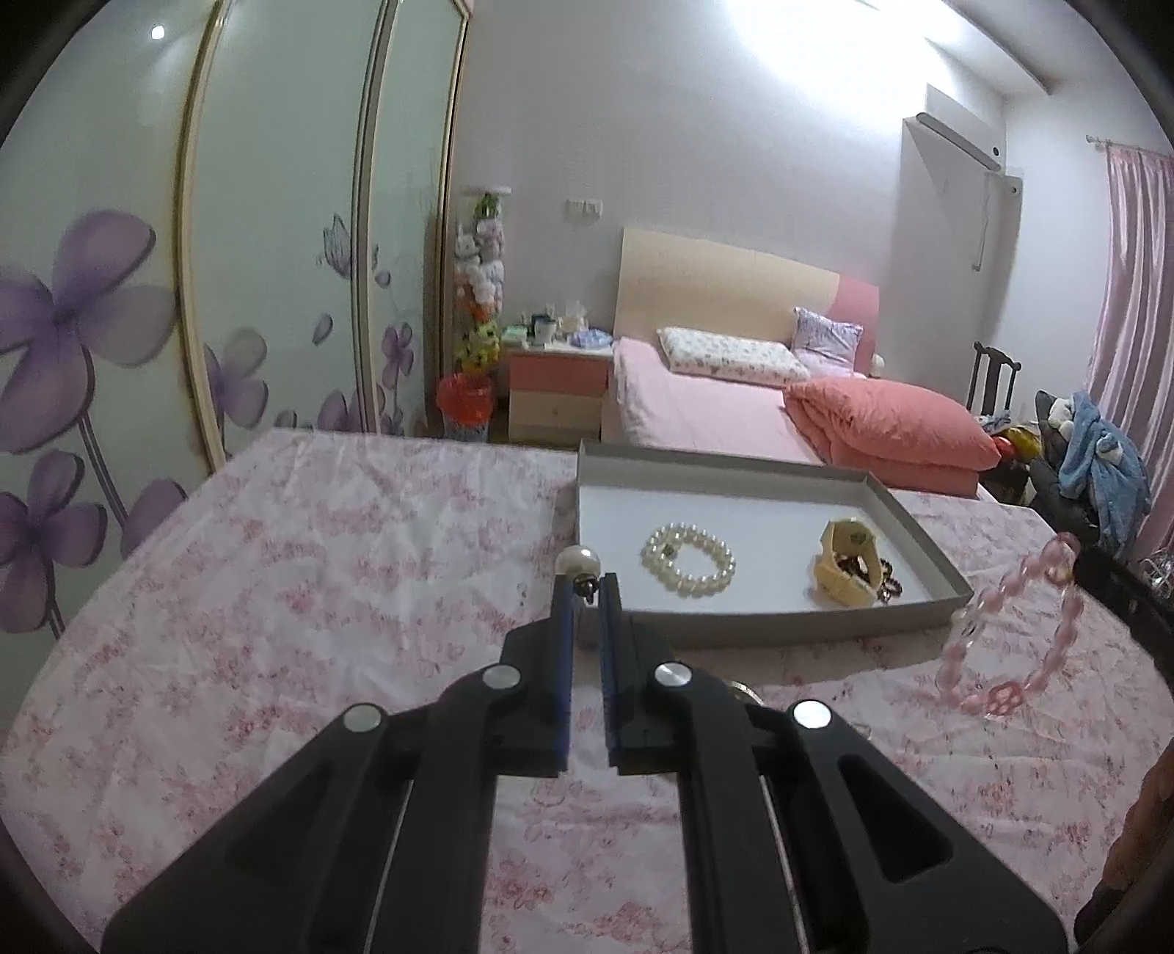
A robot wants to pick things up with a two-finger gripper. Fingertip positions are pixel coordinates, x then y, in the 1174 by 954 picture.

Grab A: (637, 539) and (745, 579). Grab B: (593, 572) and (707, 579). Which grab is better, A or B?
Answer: A

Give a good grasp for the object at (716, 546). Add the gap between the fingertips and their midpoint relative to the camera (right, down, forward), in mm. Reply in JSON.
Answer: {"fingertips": [[632, 553], [737, 562]], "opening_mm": 84, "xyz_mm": [76, 60, 332]}

